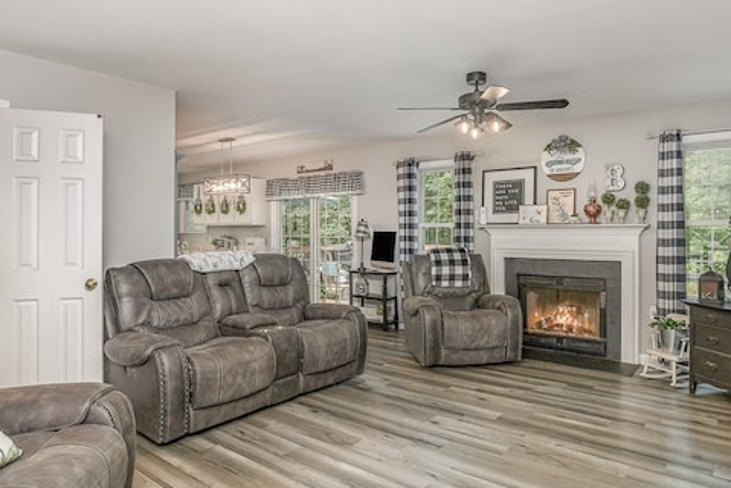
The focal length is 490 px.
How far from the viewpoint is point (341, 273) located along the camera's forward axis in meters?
7.20

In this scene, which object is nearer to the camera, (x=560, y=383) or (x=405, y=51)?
(x=405, y=51)

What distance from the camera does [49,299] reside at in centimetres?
327

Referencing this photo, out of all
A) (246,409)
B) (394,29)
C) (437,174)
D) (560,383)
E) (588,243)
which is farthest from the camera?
(437,174)

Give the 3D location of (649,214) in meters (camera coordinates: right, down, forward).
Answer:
(2.72, -0.29, 4.55)

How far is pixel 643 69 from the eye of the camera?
340 cm

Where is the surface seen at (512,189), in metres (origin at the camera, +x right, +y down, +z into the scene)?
(1.65, -0.61, 5.40)

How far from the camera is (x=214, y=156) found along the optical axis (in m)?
7.37

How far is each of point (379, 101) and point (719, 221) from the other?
3233mm

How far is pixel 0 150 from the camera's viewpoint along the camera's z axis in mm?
3161

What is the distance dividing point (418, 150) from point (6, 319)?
4513mm

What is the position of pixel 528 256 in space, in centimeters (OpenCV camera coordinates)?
(178, 14, 525)

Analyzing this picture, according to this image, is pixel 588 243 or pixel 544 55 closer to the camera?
pixel 544 55

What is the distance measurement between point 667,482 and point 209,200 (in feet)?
24.2

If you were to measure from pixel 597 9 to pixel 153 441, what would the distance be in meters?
3.48

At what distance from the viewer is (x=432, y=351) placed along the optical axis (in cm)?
447

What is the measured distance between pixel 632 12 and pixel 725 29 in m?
0.68

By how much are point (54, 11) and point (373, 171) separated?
14.3 feet

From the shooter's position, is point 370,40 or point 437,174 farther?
point 437,174

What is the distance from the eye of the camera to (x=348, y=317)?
417cm

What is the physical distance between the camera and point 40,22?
9.18ft

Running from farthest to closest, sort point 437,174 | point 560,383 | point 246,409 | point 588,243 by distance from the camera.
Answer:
1. point 437,174
2. point 588,243
3. point 560,383
4. point 246,409

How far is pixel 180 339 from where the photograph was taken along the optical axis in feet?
11.3
